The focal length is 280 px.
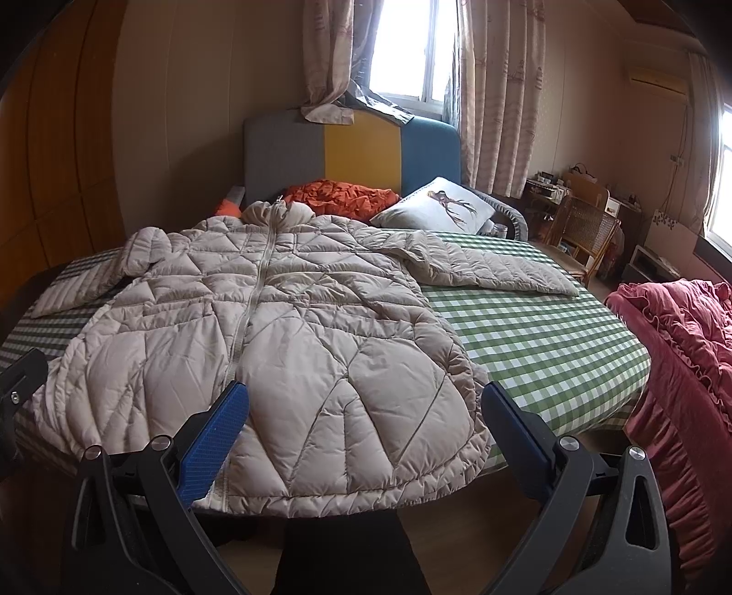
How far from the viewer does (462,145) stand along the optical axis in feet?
4.23

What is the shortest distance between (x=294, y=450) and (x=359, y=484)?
52 millimetres

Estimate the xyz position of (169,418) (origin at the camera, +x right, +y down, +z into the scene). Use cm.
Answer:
(-16.4, 9.5, 17.3)

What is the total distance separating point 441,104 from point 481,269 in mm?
1434

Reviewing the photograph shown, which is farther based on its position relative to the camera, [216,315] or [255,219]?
[255,219]

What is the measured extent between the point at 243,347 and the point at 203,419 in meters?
0.19

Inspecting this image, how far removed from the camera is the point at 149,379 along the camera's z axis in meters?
0.20

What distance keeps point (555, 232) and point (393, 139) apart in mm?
1010

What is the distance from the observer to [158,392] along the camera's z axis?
0.620 feet

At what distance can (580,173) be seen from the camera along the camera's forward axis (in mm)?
1602

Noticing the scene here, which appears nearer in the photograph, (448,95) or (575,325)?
(575,325)

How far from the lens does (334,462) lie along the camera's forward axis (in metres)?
0.17

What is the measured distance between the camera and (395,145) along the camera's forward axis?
1.18 metres

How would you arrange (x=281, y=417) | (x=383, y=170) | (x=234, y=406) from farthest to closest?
(x=383, y=170) > (x=281, y=417) > (x=234, y=406)

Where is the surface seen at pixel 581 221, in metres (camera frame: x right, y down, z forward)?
(1.189, -0.452, 1.183)

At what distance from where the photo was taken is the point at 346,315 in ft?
1.04

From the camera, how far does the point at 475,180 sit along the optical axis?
4.673 feet

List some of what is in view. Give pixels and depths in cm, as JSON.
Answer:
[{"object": "bed", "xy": [540, 339], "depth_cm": 36.5}]
